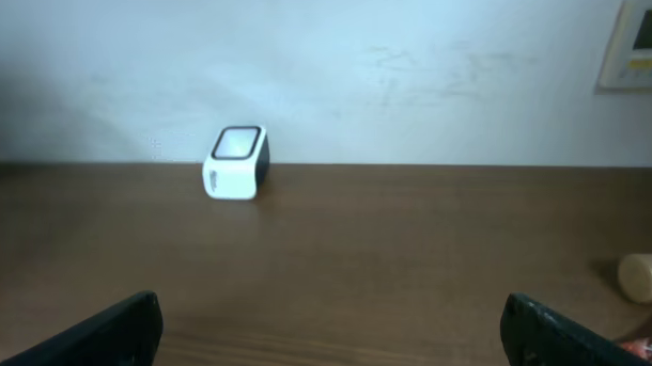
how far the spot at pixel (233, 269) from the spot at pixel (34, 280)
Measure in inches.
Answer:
10.1 in
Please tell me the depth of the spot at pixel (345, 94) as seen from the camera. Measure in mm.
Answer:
612 mm
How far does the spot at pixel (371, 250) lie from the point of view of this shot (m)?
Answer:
0.448 m
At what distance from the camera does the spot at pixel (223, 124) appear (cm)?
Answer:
67.4 cm
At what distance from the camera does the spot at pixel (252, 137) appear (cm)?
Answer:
60.2 cm
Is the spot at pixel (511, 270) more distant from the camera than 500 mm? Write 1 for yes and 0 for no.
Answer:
0
